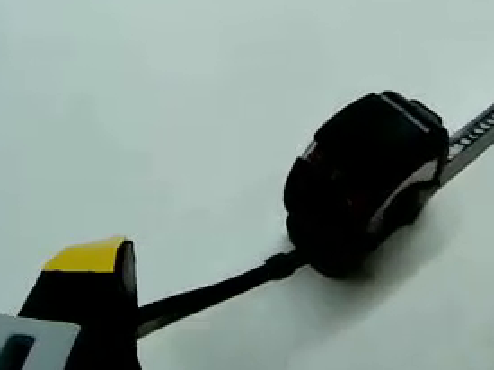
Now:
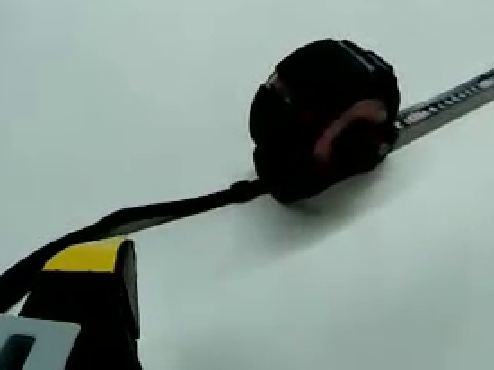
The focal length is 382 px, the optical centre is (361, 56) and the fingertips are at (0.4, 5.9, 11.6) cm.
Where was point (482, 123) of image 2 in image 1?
out of view
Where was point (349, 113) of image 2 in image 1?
[403, 184]
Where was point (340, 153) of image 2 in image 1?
[388, 218]
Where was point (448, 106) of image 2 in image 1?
[479, 136]
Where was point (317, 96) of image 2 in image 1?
[364, 165]
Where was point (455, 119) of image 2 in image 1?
[488, 148]
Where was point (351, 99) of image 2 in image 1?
[406, 170]
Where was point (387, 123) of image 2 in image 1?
[434, 177]
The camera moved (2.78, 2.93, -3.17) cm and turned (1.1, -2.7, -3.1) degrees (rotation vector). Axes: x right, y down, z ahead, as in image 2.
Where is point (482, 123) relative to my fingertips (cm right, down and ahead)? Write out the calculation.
In image 1: out of view, so can't triangulate
Depth by eye ≈ 29.8 cm
Right of the camera ≈ 9.8 cm
Down from the camera ≈ 5.5 cm
Offset = (right, down, depth) - fingertips = (9.8, 5.5, 29.8) - (0.4, 5.9, 11.6) = (9.4, -0.4, 18.2) cm
If I closed now, would that point be between the fingertips? no
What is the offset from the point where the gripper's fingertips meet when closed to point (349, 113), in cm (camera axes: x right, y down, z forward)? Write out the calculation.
In image 1: (403, 184)
Lens distortion: small
Corrected for the turn = (403, 184) rotated by (-1.1, 2.7, 3.1) degrees = (414, 196)
Disparity in y = 196 - 113 = 83 px
Pixels from centre = 196 - 56 = 140 px
Depth = (focal length * move down - pixels from centre * move ahead) / disparity = (382 * 2.93 - 140 * (-3.17)) / 83 = (1119.26 - (-443.8)) / 83 = 1563.06 / 83 = 18.8 cm
Right of the camera = (x - centre x) * depth / focal length = (349 - 361) * 18.8 / 382 = -0.6 cm
Down from the camera = (y - centre y) * depth / focal length = (113 - 56) * 18.8 / 382 = 2.8 cm
Offset = (right, down, depth) - fingertips = (-0.6, 2.8, 18.8) - (0.4, 5.9, 11.6) = (-1.0, -3.1, 7.2) cm
If I closed now, would that point be between the fingertips? no
